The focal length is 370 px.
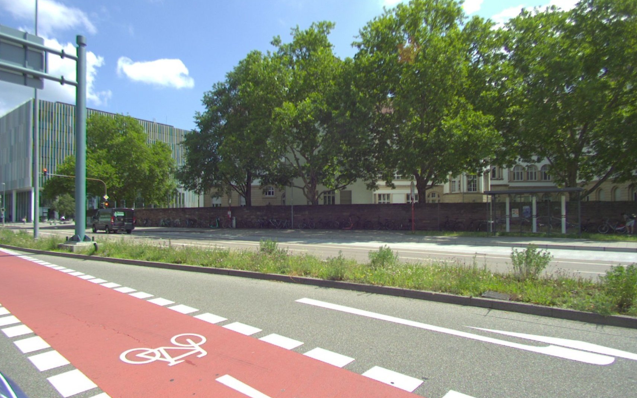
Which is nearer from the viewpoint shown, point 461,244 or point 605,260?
point 605,260

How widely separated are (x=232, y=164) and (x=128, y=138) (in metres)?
26.1

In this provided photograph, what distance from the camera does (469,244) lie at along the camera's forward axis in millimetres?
18807

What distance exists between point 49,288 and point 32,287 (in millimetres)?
460

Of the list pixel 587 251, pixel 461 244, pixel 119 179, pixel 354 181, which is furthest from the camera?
pixel 119 179

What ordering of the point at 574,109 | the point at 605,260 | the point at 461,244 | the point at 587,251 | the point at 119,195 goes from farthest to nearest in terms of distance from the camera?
the point at 119,195 → the point at 574,109 → the point at 461,244 → the point at 587,251 → the point at 605,260

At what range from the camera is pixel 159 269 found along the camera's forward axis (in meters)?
9.06

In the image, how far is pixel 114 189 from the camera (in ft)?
174

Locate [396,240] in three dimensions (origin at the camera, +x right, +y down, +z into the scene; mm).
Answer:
(4461, 2317, 21444)

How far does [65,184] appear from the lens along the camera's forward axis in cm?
4689

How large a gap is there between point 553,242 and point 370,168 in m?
19.4

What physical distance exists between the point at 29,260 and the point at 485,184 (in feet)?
188

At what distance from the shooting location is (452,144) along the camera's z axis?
23210mm

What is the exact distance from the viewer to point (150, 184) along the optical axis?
53.0 m

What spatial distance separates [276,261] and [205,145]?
27172mm

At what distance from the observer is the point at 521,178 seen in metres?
66.2

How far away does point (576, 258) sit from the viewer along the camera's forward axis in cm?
1367

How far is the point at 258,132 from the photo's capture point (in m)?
31.9

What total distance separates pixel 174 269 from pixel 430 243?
48.3ft

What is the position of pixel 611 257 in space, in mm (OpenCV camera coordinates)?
(10560, 2053, 13793)

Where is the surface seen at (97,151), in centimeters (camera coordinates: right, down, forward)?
(-3376, -703, 5546)

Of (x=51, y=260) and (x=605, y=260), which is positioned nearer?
(x=51, y=260)

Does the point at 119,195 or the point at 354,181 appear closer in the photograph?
the point at 354,181
